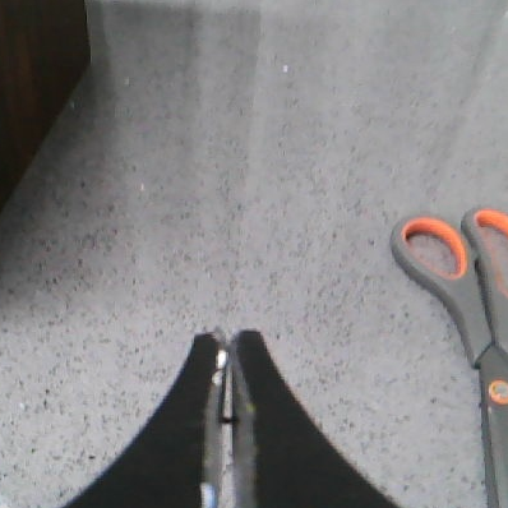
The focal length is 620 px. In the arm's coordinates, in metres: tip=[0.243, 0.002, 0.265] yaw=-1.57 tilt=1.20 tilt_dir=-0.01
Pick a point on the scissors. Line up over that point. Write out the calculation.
Scissors: pixel (490, 314)
Spot straight below the gripper: below the picture
Gap right in the picture ~ 0.129 m
Gap up in the picture ~ 0.124 m
Picture right, in the arm's axes = (cos(yaw), sin(yaw)) = (cos(-1.57), sin(-1.57)) = (0.001, -1.000)
Picture up, in the arm's axes = (-sin(yaw), cos(yaw)) = (1.000, 0.001)
Move = gap right * picture right + gap up * picture up = 0.129 * (0.001, -1.000) + 0.124 * (1.000, 0.001) = (0.124, -0.129) m
Target = tip + move = (0.243, 0.002) + (0.124, -0.129) = (0.367, -0.127) m
Distance to move = sqrt(0.124**2 + (-0.129)**2) = 0.179 m
Already lined up (within 0.02 m)? 0.179 >= 0.02, so no
